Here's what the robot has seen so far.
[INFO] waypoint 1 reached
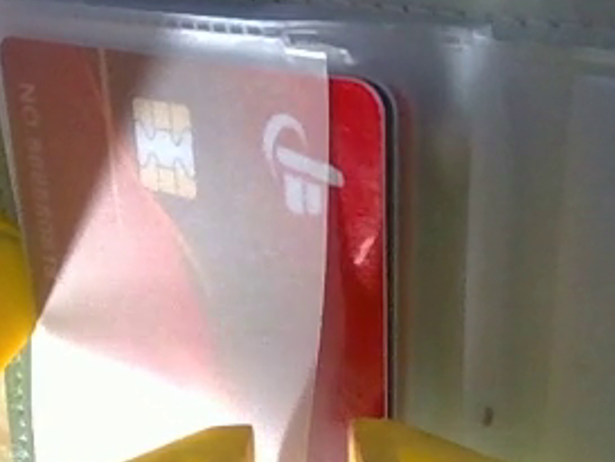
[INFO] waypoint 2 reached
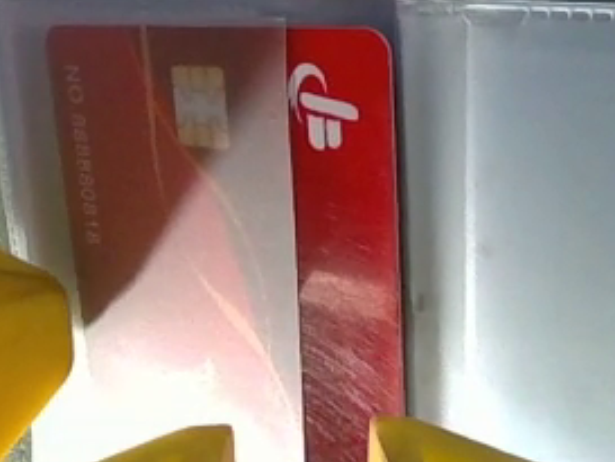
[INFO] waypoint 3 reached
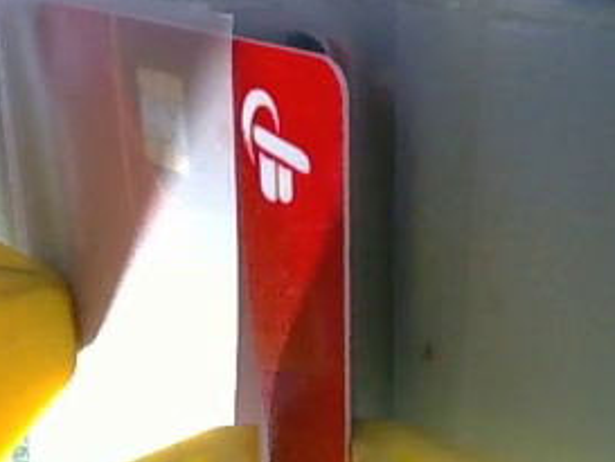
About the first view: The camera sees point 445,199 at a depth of 0.082 meters.
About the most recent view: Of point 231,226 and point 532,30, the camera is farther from point 231,226.
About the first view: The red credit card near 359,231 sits 0.086 meters from the camera.
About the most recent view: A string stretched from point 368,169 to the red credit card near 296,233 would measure 0.013 meters.
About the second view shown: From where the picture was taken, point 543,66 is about 0.091 meters away.
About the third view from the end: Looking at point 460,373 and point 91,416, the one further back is point 91,416.
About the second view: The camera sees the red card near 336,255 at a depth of 0.112 meters.
